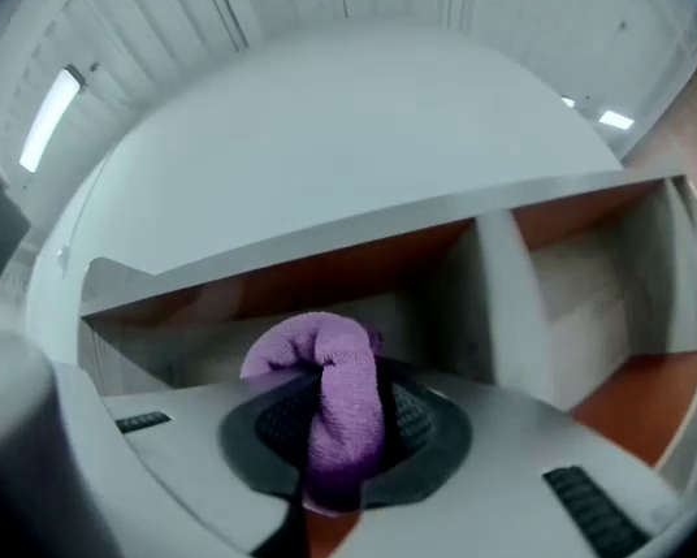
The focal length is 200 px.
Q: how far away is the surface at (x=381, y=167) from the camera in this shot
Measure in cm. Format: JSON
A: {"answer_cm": 23.7}
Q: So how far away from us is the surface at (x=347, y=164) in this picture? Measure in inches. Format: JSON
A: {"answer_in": 9.7}
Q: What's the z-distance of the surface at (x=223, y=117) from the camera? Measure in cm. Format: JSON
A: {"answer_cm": 35.3}
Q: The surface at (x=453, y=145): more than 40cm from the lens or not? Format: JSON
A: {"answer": false}
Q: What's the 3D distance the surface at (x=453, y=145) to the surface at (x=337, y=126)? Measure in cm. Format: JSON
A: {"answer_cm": 19.1}
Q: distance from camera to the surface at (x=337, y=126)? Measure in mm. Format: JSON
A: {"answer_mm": 271}
